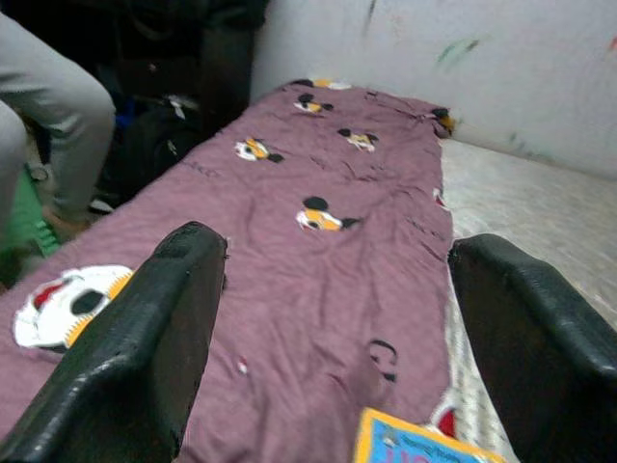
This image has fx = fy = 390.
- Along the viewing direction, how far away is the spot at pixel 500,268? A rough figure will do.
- 78 mm.
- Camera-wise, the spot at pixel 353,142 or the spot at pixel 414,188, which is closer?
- The spot at pixel 414,188.
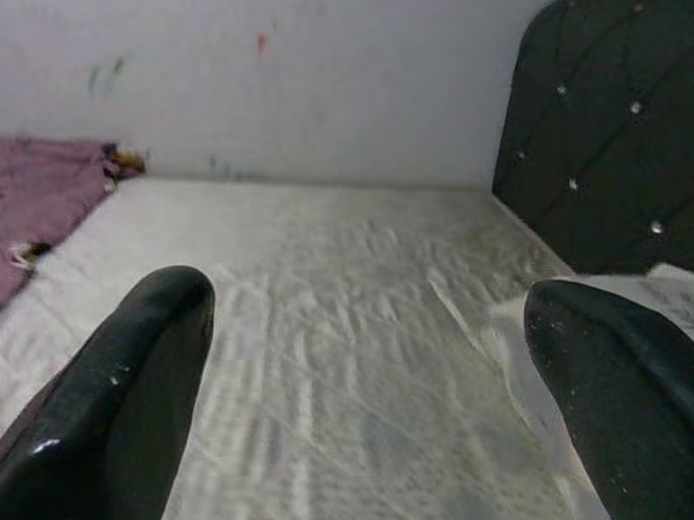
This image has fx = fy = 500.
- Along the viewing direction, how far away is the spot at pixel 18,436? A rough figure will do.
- 57 mm.
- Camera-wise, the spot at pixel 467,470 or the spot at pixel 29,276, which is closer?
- The spot at pixel 467,470.
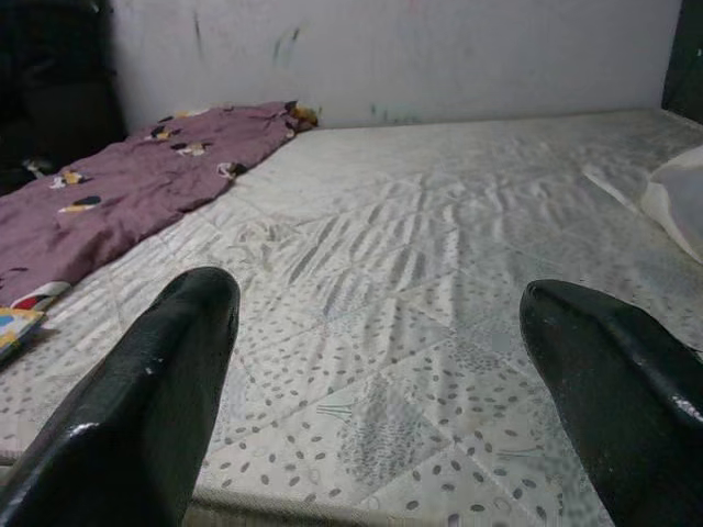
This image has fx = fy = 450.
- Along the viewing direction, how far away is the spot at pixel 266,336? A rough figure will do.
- 478 mm.
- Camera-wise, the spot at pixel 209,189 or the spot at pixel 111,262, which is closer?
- The spot at pixel 111,262.
